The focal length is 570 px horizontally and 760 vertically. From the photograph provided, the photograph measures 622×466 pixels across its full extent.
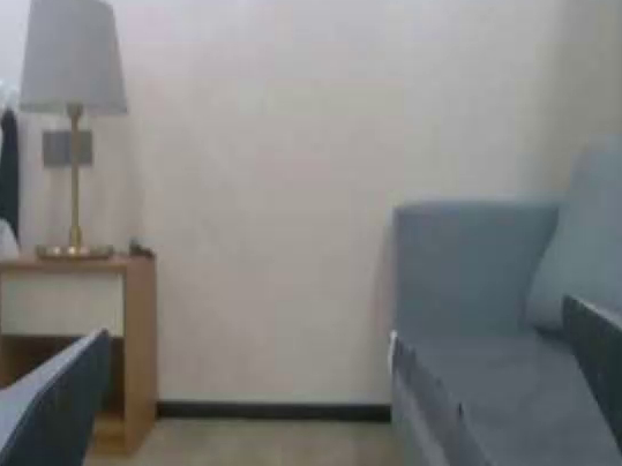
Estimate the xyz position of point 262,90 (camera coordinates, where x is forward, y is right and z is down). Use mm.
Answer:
(1952, -168, -364)

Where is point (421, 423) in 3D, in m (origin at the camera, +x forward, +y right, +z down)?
(1.165, 0.228, 0.296)

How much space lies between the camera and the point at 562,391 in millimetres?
1034

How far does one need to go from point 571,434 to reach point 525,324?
90.8 cm

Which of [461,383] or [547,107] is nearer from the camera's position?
[461,383]

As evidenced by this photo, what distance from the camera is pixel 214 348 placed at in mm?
1969

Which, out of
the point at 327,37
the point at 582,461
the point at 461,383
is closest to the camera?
the point at 582,461

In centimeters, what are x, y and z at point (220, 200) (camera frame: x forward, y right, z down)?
(196.1, -31.3, -8.4)

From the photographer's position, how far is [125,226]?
196.0 cm

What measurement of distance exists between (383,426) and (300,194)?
663 millimetres

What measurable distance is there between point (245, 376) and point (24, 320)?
2.380 ft

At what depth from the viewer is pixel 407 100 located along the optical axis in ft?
6.401

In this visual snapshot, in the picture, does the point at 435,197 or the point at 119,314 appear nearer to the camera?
the point at 119,314

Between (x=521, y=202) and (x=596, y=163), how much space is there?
0.263 metres

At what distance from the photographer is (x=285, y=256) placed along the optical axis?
1.965m

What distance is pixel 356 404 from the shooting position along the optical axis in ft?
6.487

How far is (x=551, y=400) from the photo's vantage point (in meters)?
0.971

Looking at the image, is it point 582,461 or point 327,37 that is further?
point 327,37

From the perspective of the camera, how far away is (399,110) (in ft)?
6.404

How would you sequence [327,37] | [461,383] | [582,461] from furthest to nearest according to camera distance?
[327,37]
[461,383]
[582,461]

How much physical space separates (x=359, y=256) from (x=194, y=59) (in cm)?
76.0

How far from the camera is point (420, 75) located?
1.948 meters

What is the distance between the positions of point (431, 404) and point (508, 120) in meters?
1.105
